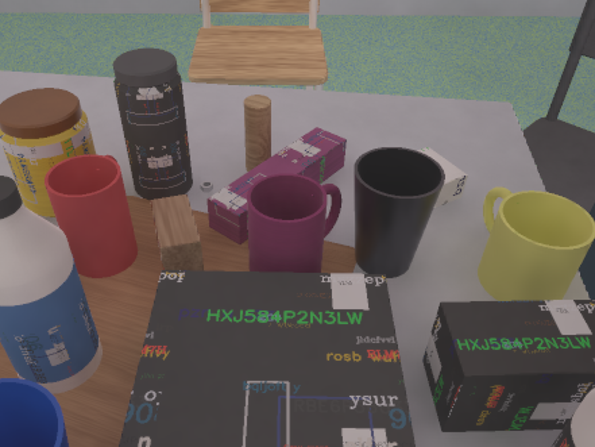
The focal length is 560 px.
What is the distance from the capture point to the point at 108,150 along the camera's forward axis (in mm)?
693

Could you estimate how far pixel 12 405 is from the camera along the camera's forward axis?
1.093 feet

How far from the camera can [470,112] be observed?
0.79 metres

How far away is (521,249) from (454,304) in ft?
0.34

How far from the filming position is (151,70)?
20.57 inches

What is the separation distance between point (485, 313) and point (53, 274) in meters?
0.30

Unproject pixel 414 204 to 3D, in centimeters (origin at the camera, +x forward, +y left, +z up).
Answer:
(46.8, -9.7, 1.5)

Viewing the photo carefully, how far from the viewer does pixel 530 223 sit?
1.786 feet

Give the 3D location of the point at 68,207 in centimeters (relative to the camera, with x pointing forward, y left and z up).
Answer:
(47.0, 19.5, 1.4)

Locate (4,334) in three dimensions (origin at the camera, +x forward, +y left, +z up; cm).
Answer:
(38.2, 20.5, -7.8)

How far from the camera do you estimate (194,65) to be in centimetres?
178.5

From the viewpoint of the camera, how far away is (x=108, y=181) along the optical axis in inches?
20.71

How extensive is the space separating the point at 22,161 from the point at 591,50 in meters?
1.39

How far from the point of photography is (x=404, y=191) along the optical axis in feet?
1.77

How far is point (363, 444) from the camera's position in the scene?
34.8 cm

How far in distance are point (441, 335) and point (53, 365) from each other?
290 millimetres
